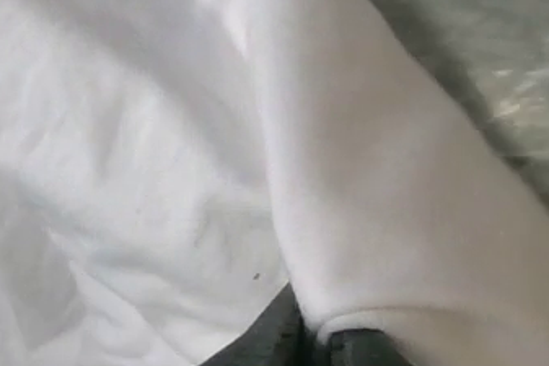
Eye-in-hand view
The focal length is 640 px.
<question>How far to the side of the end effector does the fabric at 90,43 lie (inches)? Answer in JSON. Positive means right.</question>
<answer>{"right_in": -3.0}</answer>
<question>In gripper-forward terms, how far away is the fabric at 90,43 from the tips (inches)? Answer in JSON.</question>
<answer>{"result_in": 3.6}</answer>
